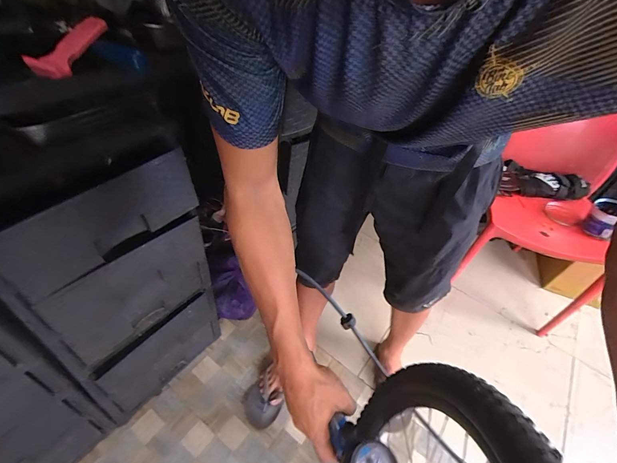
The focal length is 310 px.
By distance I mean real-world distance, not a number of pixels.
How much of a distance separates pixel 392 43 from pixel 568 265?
62.58 inches

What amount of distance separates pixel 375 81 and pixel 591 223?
1097 mm

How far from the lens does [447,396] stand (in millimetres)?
517

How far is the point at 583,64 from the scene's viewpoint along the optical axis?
197 mm

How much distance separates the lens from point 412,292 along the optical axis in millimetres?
724

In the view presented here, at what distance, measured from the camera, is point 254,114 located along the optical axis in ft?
0.983

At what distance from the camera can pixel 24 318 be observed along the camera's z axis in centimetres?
50.7

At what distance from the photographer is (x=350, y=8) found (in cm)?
20.8

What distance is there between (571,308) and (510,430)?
998 millimetres

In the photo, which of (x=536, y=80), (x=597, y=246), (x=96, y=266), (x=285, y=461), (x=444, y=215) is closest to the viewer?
(x=536, y=80)

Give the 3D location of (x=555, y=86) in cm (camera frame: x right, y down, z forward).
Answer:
(17.0, -10.0, 21.5)

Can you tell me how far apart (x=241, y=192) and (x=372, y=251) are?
3.356ft

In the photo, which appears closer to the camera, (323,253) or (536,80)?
(536,80)

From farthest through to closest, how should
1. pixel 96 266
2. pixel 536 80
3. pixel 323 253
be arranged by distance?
pixel 323 253
pixel 96 266
pixel 536 80

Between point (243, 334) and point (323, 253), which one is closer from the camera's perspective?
point (323, 253)

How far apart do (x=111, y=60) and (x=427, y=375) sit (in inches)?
29.15

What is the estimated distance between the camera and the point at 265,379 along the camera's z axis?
96.7cm

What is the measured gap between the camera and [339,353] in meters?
1.050

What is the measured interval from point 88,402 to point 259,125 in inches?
30.31

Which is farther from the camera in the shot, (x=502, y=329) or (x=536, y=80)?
(x=502, y=329)

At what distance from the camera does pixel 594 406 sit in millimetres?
1046

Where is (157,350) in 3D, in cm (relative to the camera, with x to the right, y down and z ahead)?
(-39.3, 30.8, 80.1)

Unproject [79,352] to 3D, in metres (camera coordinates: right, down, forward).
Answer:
(-0.465, 0.247, 0.627)
